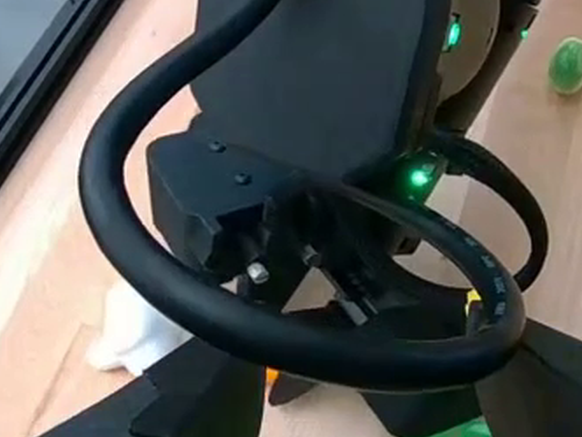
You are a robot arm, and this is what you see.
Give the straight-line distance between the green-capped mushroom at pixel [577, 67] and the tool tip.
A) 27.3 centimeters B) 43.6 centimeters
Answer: A) 27.3 centimeters
